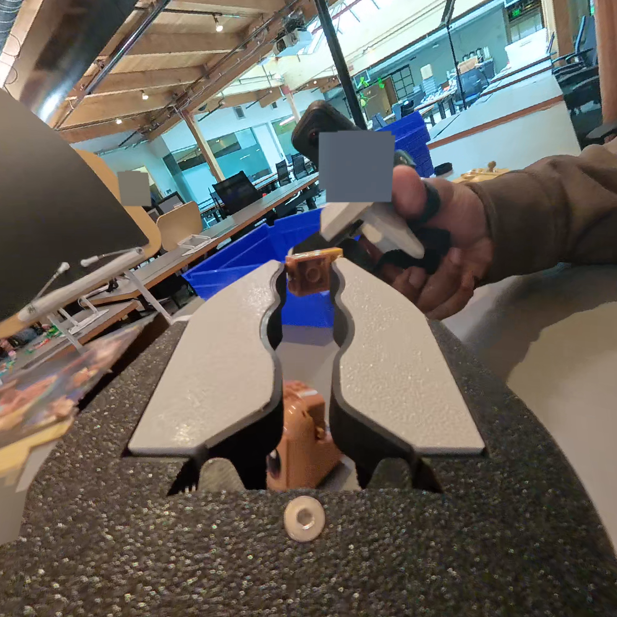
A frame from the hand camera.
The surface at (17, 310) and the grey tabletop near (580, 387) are 65.9 cm apart.
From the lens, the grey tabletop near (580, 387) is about 22.3 cm away.
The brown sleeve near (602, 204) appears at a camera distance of 25.2 cm.
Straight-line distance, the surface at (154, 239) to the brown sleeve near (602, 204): 67.3 cm.
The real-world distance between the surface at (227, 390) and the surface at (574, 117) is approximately 281.0 cm.
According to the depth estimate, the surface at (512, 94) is 206.9 cm from the camera.
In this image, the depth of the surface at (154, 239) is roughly 66.4 cm.
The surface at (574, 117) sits 200.6 cm from the camera.
